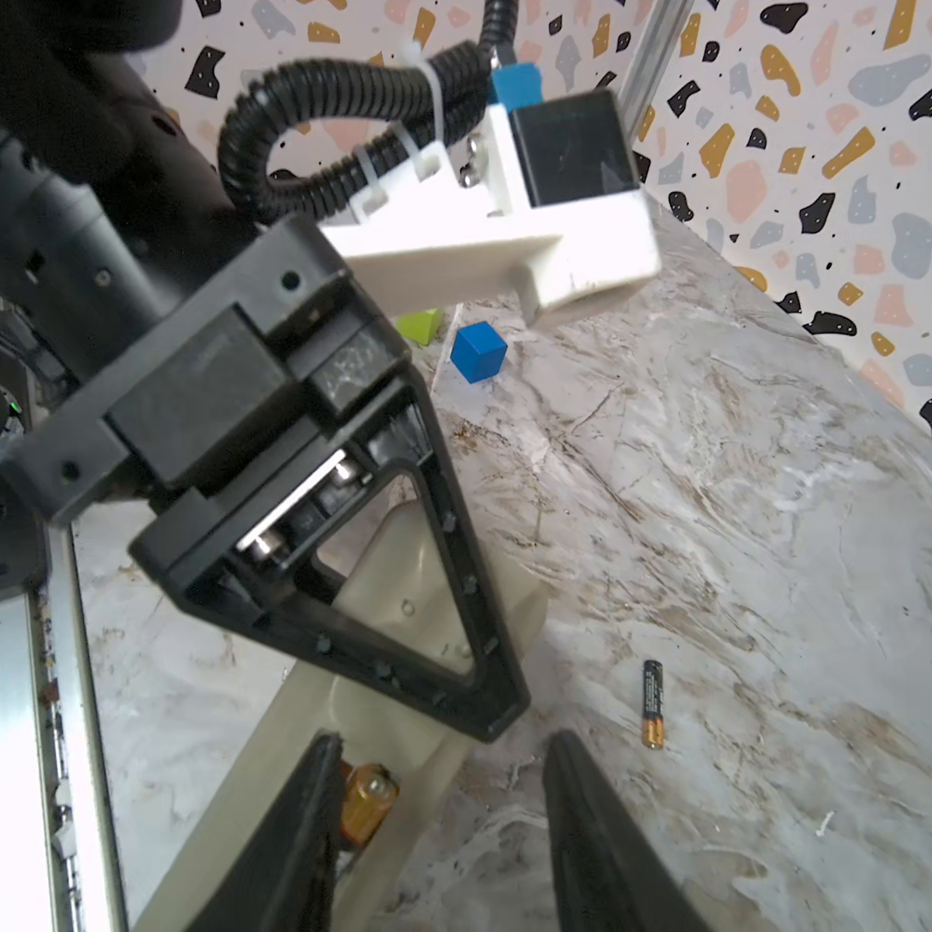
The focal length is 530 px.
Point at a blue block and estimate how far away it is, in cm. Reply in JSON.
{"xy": [481, 347], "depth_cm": 40.3}
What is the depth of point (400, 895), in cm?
22.1
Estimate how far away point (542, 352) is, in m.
0.46
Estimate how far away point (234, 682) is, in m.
0.26
